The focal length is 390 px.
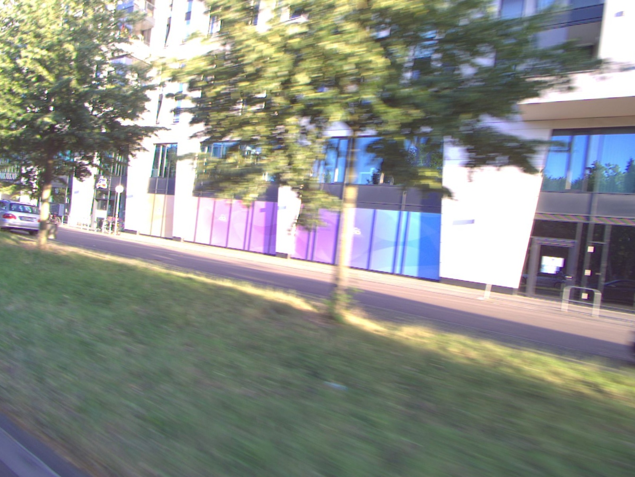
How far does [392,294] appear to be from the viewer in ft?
42.3

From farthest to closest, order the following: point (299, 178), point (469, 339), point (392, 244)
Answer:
point (392, 244), point (469, 339), point (299, 178)

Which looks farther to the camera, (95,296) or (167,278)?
(167,278)

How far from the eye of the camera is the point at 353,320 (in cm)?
632

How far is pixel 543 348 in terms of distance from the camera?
7.11 m

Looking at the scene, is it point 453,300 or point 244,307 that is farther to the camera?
point 453,300

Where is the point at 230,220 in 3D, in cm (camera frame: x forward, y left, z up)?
(2586, 573, 110)

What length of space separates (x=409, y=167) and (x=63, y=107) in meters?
9.23

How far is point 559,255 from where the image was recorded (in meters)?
16.0

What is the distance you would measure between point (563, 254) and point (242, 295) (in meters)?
14.1

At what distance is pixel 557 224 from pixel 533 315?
624 centimetres

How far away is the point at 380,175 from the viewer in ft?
21.1

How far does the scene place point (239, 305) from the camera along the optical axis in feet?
23.6

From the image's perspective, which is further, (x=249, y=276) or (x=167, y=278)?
(x=249, y=276)

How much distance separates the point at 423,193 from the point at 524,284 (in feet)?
40.6

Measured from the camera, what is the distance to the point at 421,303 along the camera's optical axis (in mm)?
11398

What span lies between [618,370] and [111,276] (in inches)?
376

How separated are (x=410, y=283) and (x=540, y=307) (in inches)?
199

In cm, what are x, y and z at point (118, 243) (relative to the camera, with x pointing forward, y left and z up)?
(2229, 1124, -25)

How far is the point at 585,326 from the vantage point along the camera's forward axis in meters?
10.7

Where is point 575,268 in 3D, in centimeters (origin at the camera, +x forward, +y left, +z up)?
(1566, -1040, -115)

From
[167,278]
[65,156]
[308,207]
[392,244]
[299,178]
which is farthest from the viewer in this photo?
[392,244]

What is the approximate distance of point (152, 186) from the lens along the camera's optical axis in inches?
1196
